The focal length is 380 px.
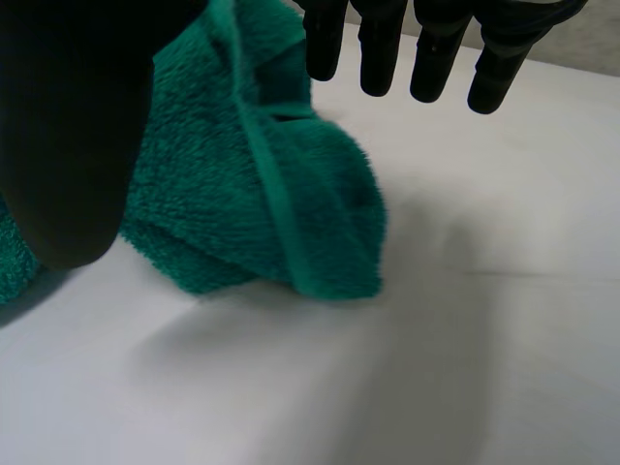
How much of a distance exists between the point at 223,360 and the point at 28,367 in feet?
0.22

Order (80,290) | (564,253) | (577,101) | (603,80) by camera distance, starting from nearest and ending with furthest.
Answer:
1. (80,290)
2. (564,253)
3. (577,101)
4. (603,80)

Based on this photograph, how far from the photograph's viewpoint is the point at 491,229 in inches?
8.18

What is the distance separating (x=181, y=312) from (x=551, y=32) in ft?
2.05

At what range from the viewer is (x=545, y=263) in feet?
0.61

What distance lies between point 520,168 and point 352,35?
43.9 centimetres

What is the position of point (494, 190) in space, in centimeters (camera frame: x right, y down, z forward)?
(11.8, -2.5, 23.9)

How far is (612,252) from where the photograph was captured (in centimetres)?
19.6

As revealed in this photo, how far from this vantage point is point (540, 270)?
18.3cm

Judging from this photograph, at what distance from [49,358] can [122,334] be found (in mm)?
25

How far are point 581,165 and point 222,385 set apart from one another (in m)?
0.29

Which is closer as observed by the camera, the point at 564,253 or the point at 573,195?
the point at 564,253

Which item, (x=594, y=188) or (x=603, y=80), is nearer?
(x=594, y=188)

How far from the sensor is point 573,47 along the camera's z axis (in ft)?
1.71

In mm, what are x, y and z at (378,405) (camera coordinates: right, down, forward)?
(24, 59, 126)

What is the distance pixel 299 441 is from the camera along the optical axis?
0.382 ft

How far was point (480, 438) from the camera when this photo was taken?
4.69 inches

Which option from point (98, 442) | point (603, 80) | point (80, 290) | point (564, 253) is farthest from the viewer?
point (603, 80)

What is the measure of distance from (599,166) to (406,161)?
144 millimetres

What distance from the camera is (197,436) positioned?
0.12 m

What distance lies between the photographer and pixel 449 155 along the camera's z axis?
0.27 m

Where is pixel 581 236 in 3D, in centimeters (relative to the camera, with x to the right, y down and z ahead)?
(15.0, 0.4, 20.6)

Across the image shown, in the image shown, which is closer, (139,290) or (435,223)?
(139,290)
